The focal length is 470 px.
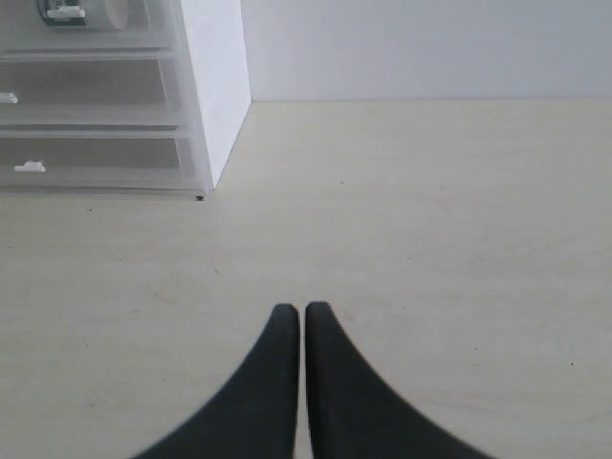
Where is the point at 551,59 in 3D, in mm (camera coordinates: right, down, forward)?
(321, -195, 619)

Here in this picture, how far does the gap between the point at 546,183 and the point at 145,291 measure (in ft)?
1.32

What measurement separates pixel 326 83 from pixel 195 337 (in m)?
0.43

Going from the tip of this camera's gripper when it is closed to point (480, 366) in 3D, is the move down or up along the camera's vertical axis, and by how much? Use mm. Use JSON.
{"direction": "down", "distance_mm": 72}

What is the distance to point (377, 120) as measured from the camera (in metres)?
0.63

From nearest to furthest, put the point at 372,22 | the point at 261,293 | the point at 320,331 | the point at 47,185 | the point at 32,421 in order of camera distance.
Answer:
the point at 320,331
the point at 32,421
the point at 261,293
the point at 47,185
the point at 372,22

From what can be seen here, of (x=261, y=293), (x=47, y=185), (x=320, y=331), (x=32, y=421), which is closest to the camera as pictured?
(x=320, y=331)

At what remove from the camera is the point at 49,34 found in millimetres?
412

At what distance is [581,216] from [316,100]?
374 mm

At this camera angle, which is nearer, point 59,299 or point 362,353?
point 362,353

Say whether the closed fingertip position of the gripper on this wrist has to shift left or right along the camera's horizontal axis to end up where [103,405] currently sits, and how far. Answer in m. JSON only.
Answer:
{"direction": "left", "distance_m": 0.126}

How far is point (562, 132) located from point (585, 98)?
119 mm

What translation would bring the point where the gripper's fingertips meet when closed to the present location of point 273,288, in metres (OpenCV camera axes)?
(-0.024, 0.032, 0.259)

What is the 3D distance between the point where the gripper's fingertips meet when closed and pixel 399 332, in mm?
236

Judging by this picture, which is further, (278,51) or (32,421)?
(278,51)

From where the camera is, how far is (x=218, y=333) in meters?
0.34

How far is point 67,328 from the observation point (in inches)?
13.92

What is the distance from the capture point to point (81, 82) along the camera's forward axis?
17.23 inches

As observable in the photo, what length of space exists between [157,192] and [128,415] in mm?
250

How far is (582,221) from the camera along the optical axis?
436 millimetres

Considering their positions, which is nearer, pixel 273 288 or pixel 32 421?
pixel 32 421

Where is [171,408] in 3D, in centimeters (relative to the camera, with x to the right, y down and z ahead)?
(-8.3, 12.4, 29.7)

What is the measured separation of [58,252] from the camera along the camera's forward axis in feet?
1.39

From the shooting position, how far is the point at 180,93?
1.431 ft

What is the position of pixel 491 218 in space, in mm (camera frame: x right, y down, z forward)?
(174, 8, 443)

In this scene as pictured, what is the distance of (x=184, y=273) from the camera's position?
0.40 metres

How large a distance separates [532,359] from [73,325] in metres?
0.33
